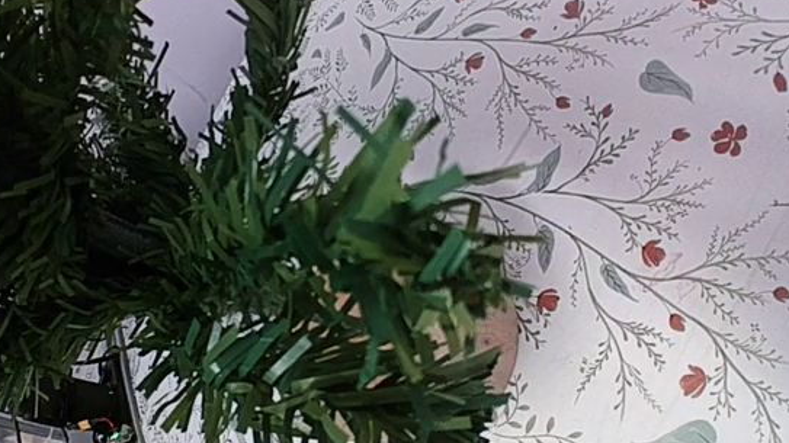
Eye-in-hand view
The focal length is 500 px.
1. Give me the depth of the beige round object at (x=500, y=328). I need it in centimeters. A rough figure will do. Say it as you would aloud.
Twenty centimetres
